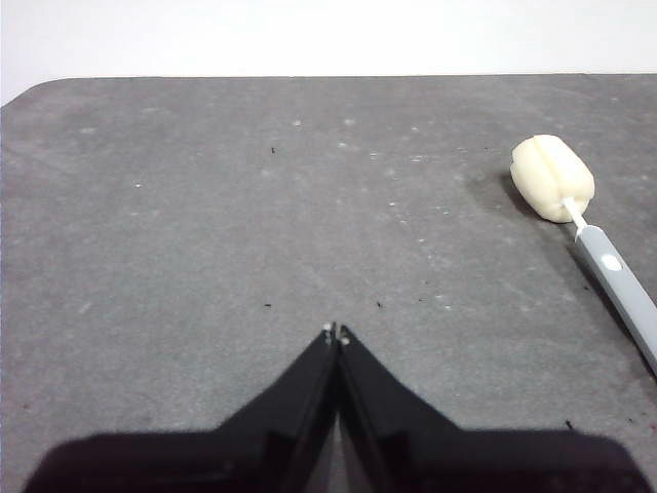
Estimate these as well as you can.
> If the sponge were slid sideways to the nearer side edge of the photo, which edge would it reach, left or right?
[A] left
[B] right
[B] right
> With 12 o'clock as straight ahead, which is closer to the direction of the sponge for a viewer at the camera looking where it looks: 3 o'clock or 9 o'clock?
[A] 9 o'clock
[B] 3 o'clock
[B] 3 o'clock
